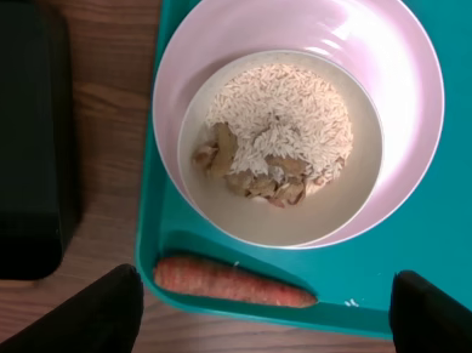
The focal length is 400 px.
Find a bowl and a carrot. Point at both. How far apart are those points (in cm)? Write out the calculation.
Bowl: at (262, 225), depth ≈ 26.1 cm
Carrot: at (189, 274), depth ≈ 27.9 cm
Difference across the image ≈ 6.5 cm
Depth difference = 27.9 − 26.1 = 1.8 cm
Distance = √(difference across the image² + depth difference²) = √(6.5² + 1.8²) = 6.7 cm
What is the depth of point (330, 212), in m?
0.256
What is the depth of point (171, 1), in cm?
24.0
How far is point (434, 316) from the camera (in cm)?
7.2
